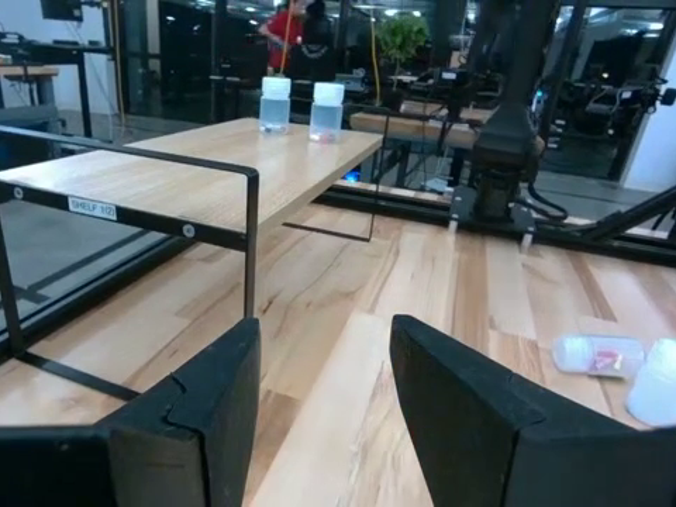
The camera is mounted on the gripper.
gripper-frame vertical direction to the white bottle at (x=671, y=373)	down
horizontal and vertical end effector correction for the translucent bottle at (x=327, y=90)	3.5 centimeters right, then 5.8 centimeters up
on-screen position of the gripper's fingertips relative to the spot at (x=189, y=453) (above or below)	above
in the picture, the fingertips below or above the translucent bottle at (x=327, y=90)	below
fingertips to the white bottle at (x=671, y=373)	34.8 centimeters
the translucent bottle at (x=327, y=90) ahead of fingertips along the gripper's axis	41.8 centimeters
